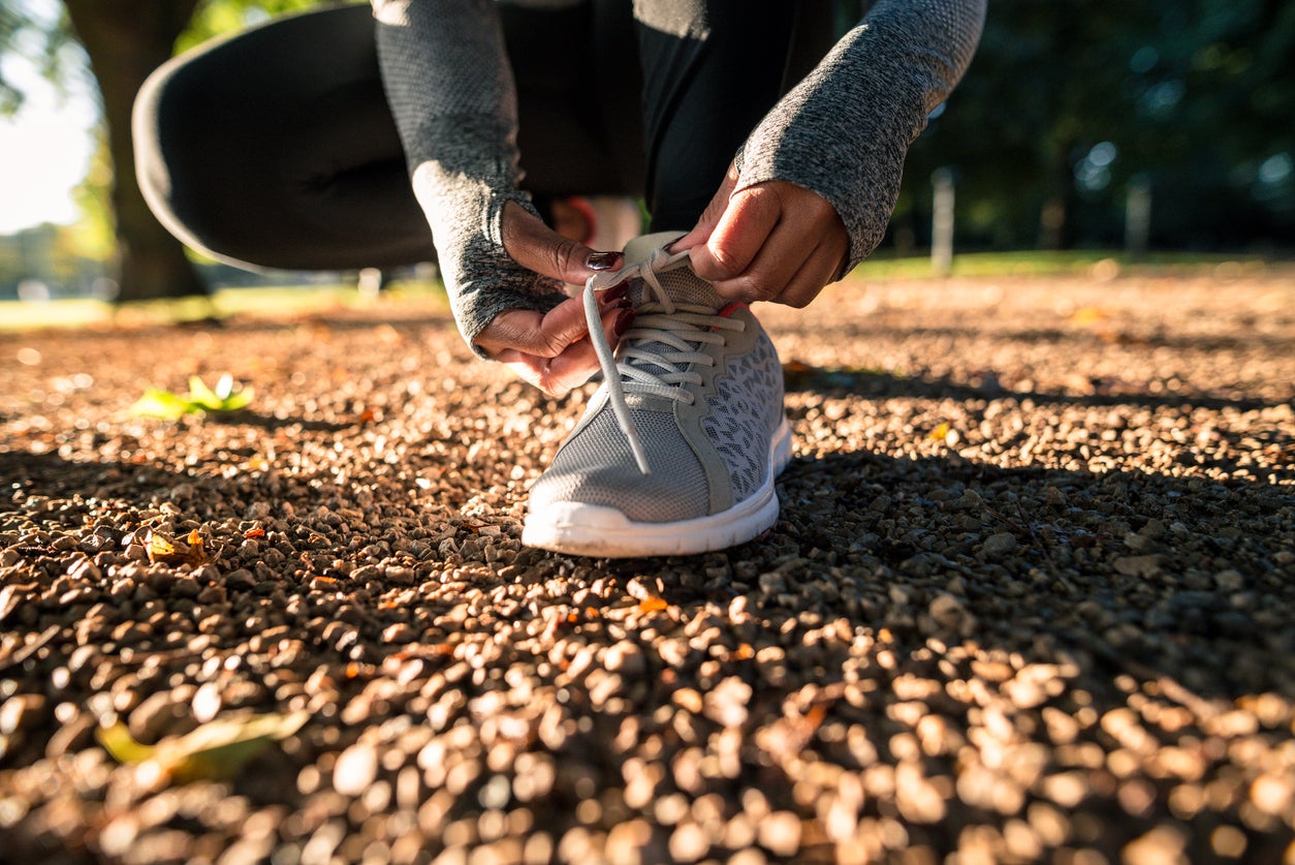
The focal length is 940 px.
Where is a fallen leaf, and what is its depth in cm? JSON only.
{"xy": [202, 746], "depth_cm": 27.0}
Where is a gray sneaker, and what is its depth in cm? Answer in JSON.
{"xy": [669, 426], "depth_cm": 39.6}
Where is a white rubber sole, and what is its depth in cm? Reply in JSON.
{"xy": [659, 534], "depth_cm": 36.3}
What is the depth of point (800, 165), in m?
0.35
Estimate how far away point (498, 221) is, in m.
0.41
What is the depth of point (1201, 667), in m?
0.29
